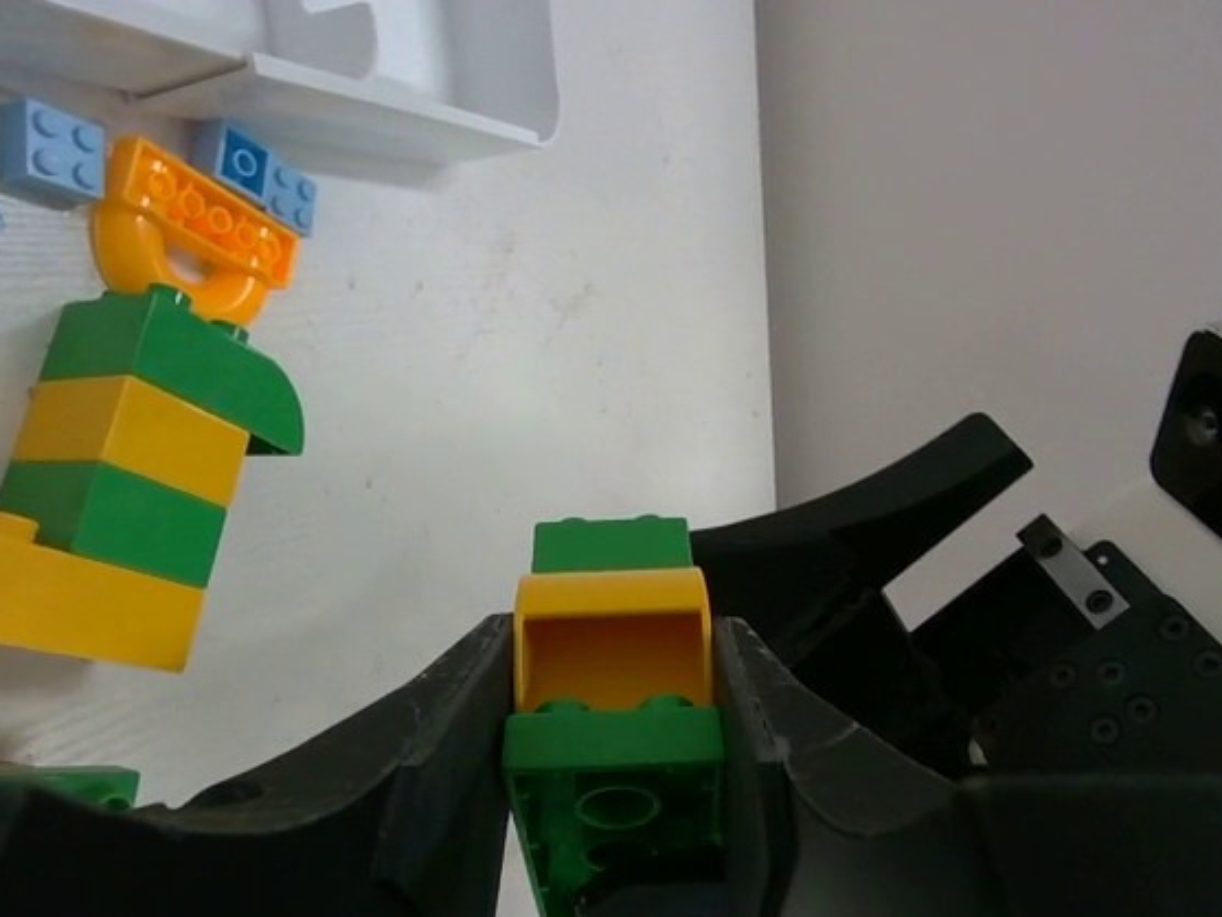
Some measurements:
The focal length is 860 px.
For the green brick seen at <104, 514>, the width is 2 cm.
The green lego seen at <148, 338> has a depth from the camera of 18 cm.
